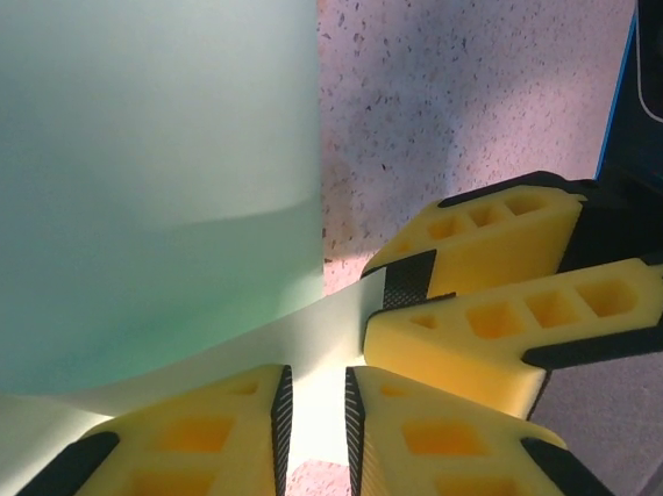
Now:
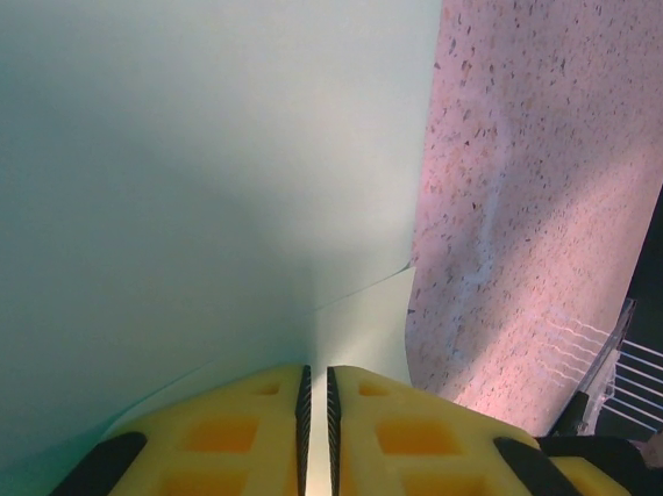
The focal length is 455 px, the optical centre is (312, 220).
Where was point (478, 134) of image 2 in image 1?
[380, 100]
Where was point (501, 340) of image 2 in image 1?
hidden
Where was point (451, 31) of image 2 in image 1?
[339, 7]
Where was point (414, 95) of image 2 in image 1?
[306, 61]
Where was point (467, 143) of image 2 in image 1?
[368, 108]
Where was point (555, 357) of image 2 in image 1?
hidden
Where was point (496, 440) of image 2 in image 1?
on the gripper
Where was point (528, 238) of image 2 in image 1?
hidden
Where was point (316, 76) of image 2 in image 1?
[206, 38]
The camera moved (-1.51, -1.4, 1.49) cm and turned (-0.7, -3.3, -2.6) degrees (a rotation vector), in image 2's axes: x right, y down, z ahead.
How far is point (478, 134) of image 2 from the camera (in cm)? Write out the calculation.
Match in image 1: (380, 100)
Lens distortion: small
Without the rotation = (380, 100) rotated by (0.7, 3.3, 2.6) degrees = (413, 97)
Shift in x = 413 - 478 = -65 px
Pixels from centre = 413 - 312 = 101 px
Depth = (focal length × move right - pixels from centre × move ahead) / shift = (455 × (-1.51) - 101 × 1.49) / (-65) = (-687.05 - 150.49) / (-65) = -837.54 / (-65) = 12.9 cm
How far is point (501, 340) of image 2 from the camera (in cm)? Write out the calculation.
Match in image 1: hidden, so can't triangulate
Estimated depth ≈ 19.9 cm
